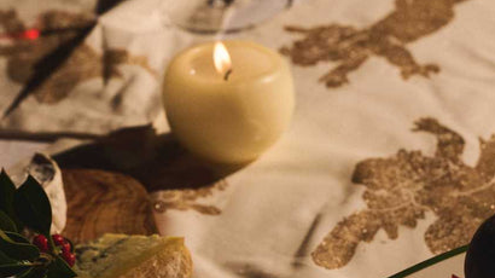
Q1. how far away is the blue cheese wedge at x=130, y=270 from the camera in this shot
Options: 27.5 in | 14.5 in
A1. 27.5 in

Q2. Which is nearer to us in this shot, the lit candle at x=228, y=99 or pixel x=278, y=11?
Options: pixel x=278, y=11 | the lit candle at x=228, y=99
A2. the lit candle at x=228, y=99

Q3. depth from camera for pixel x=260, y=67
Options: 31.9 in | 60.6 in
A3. 31.9 in

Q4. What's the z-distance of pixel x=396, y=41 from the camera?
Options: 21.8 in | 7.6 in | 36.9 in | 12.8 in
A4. 36.9 in

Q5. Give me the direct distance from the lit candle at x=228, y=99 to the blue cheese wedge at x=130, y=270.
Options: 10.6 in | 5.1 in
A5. 5.1 in

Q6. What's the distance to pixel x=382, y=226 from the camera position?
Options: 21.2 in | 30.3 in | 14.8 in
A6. 30.3 in

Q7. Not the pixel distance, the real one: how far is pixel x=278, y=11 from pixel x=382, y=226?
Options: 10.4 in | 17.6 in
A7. 10.4 in

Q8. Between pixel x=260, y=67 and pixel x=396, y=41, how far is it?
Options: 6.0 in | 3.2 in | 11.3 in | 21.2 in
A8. 6.0 in

